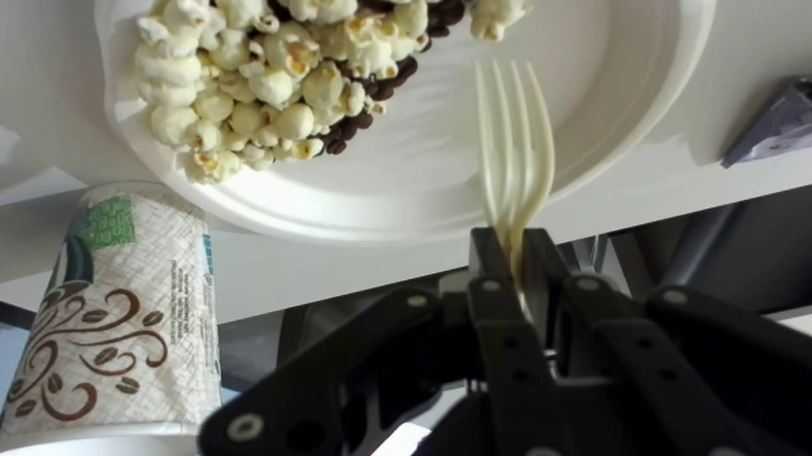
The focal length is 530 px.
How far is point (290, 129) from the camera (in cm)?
19.2
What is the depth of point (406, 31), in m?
0.171
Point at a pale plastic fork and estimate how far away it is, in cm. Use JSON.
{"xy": [517, 155], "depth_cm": 17.5}
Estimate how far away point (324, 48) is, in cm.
17.6
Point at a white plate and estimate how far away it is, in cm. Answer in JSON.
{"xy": [681, 76], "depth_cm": 20.7}
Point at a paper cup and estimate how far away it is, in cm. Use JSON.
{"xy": [118, 319], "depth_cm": 20.7}
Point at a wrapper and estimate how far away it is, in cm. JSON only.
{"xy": [790, 123], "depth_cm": 26.0}
